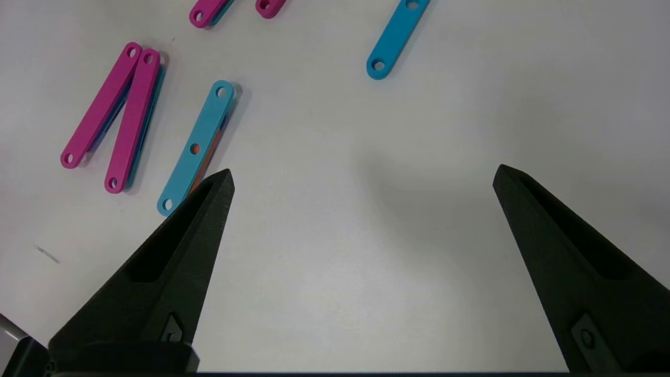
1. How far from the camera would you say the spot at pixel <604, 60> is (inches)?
about 8.6 inches
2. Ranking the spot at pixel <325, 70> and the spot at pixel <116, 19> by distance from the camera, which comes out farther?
the spot at pixel <116, 19>
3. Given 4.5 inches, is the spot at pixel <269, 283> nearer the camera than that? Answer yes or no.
no
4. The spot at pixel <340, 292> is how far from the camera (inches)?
about 9.6 inches
